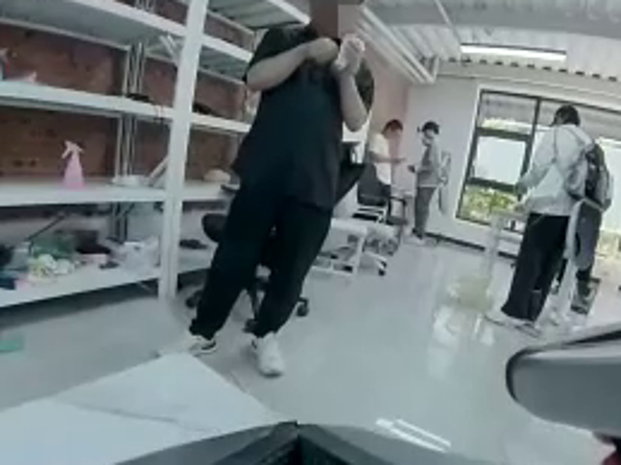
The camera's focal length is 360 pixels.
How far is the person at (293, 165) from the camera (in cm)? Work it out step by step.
True span ≈ 38.2 cm
Opposite edges: (237, 154), (341, 176)
Span in pixels = √((341 − 237)² + (176 − 154)²) = 106 px
Distance from the camera = focal length × true span / span in pixels = 360 × 38.2 / 106 = 129.7 cm
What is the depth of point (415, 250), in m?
4.415
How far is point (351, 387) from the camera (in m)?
1.432
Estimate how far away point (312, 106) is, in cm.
119.0
